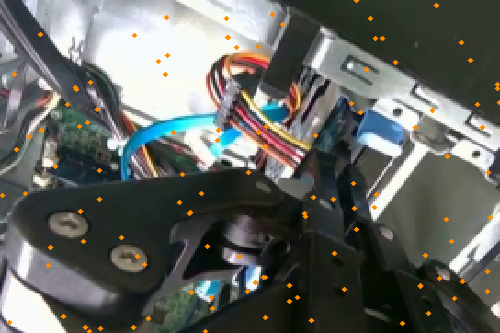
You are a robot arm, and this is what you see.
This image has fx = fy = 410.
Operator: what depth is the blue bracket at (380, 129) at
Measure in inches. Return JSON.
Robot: {"result_in": 5.8}
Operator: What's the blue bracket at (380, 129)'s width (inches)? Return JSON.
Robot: {"result_in": 0.7}
